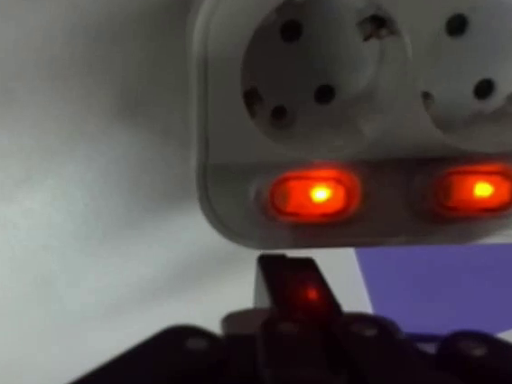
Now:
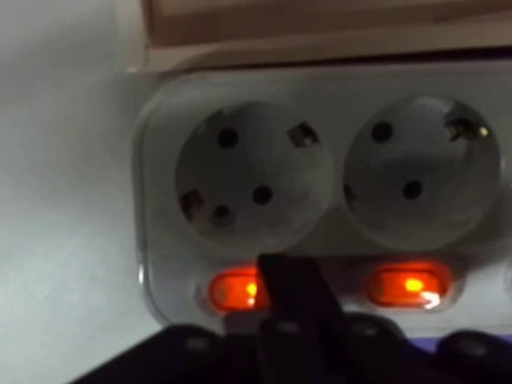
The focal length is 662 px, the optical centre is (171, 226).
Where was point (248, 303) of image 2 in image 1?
[313, 209]
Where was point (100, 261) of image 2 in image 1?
[142, 168]
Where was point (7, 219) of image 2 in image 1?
[45, 122]
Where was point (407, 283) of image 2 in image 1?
[476, 187]
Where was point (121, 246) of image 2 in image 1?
[164, 151]
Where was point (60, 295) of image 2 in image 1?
[99, 204]
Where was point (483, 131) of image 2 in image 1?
out of view
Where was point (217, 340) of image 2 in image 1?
on the gripper
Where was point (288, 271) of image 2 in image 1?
on the gripper
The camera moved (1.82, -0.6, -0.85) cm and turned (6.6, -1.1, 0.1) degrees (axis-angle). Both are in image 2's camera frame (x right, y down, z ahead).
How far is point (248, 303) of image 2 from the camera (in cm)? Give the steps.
Match in image 1: (313, 209)
Lens distortion: small
With the camera's turn undone = (313, 209) rotated by (-6.6, 1.1, -0.1) degrees = (327, 285)
Shift in x = 327 - 248 = 79 px
Pixels from centre = 327 - 171 = 156 px
Depth = (focal length · move right - pixels from centre · move ahead) / shift = (662 · 1.82 - 156 · (-0.85)) / 79 = (1204.84 - (-132.6)) / 79 = 1337.44 / 79 = 16.9 cm
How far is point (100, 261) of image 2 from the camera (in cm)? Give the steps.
Match in image 1: (142, 168)
Lens distortion: small
With the camera's turn undone = (142, 168) rotated by (-6.6, 1.1, -0.1) degrees = (155, 244)
Shift in x = 155 - 100 = 55 px
Pixels from centre = 155 - 171 = -16 px
Depth = (focal length · move right - pixels from centre · move ahead) / shift = (662 · 1.82 - (-16) · (-0.85)) / 55 = (1204.84 - 13.6) / 55 = 1191.24 / 55 = 21.7 cm
